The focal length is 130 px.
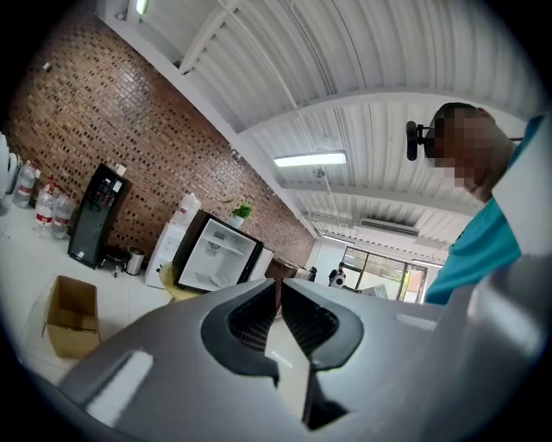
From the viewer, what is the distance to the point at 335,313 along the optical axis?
5.5 cm

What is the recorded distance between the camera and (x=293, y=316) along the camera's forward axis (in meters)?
0.09

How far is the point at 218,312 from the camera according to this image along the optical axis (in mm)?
59

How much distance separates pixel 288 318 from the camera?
0.301 ft

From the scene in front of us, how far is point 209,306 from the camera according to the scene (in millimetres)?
62

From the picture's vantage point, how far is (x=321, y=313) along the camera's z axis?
0.203ft

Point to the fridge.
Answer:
(216, 256)
